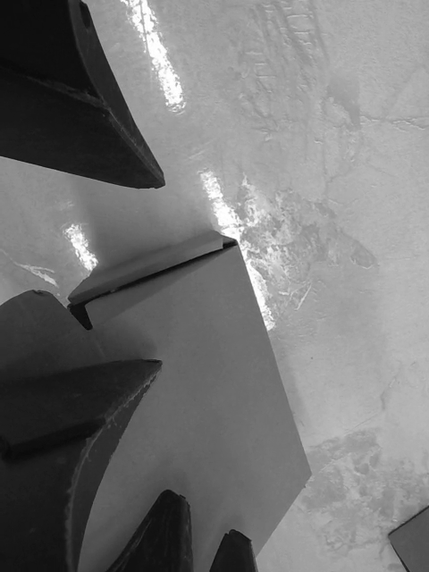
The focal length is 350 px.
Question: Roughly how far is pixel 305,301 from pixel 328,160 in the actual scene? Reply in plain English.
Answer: As the crow flies, pixel 305,301 to pixel 328,160 is 10.0 cm.

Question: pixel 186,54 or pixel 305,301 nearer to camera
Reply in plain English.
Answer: Between pixel 305,301 and pixel 186,54, the nearer to the camera turns out to be pixel 186,54.

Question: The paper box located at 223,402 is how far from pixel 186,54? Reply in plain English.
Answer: The direct distance between pixel 186,54 and the paper box located at 223,402 works out to 20.2 cm.

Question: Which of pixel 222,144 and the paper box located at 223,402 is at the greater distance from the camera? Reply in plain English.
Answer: In this photo, of pixel 222,144 and the paper box located at 223,402, the more distant one is pixel 222,144.

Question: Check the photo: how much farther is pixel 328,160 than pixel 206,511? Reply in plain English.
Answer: Measured from the camera, pixel 328,160 sits behind pixel 206,511 by 5.7 cm.

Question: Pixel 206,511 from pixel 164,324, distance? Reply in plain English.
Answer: The actual distance between pixel 206,511 and pixel 164,324 is close to 10.1 cm.

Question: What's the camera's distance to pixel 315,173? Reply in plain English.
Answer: As far as I can tell, pixel 315,173 is 23.4 cm from the camera.

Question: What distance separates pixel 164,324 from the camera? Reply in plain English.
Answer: Pixel 164,324 has a depth from the camera of 15.8 cm.

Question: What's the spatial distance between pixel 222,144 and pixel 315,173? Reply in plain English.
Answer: In the real scene, pixel 222,144 and pixel 315,173 are separated by 6.6 cm, point to point.

